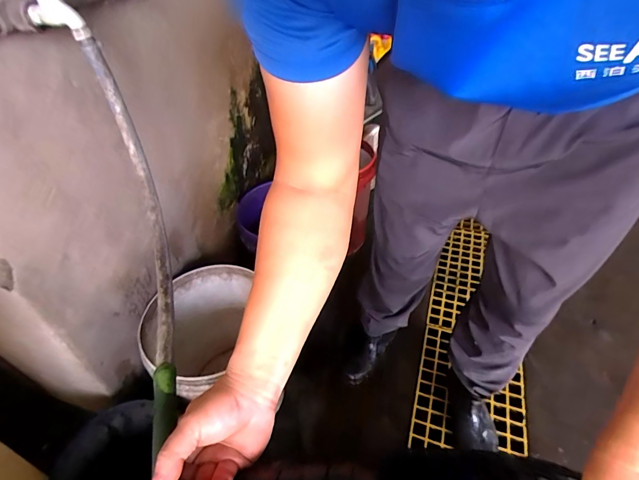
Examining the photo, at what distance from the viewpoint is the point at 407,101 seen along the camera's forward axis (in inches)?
19.99

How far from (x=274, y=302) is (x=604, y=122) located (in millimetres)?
439

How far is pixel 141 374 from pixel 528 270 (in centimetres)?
84.5

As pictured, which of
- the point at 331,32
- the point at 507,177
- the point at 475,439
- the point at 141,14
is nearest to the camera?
the point at 331,32

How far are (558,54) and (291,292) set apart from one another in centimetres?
28.5

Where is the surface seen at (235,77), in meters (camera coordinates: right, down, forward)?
(-0.242, -0.458, 1.023)

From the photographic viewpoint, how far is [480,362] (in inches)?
30.87

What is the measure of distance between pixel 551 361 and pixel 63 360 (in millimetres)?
1203

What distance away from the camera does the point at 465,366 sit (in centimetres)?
83.0

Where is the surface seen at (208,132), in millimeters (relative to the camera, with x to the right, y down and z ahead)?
(-295, -282, 952)

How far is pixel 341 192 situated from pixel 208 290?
2.150 feet

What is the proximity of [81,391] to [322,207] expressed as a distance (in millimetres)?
799

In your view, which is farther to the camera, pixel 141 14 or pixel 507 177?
pixel 141 14

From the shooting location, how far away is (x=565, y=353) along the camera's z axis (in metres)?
1.05

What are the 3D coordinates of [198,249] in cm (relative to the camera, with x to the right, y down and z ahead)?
(-33.7, 2.8, 99.3)

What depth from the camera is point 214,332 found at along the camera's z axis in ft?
3.60

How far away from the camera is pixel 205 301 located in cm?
95.4

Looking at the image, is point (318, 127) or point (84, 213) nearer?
point (318, 127)

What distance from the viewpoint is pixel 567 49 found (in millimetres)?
230

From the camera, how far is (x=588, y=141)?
1.482 feet

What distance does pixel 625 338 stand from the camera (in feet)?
3.62

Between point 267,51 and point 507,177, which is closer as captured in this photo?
point 267,51

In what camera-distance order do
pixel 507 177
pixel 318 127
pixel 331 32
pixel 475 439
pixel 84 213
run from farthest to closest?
pixel 475 439 > pixel 84 213 > pixel 507 177 > pixel 318 127 > pixel 331 32
